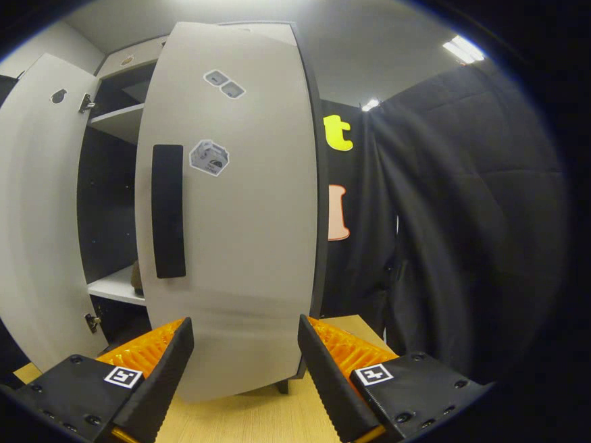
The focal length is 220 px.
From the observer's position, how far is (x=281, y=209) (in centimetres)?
29.3

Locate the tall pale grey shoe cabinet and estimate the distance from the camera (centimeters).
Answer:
(115, 119), 30.5 centimeters

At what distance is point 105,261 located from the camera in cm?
38.6

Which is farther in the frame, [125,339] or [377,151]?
[377,151]

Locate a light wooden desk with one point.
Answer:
(250, 423)

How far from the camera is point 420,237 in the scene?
88.3cm

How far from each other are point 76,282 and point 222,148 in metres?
0.449

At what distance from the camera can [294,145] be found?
0.979 ft

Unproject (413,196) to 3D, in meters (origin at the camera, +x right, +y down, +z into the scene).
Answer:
(0.592, -0.140, 0.944)

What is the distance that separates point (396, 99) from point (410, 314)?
1.269 metres

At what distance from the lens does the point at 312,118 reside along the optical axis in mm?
315

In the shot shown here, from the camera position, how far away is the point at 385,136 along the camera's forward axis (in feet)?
3.646

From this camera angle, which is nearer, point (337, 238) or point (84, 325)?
point (84, 325)

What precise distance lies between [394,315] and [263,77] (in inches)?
45.10

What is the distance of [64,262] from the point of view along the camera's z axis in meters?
0.231

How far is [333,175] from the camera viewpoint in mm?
1115

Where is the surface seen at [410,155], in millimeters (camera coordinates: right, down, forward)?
(609, -374, 941)

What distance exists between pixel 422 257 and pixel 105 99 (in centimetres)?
130.3
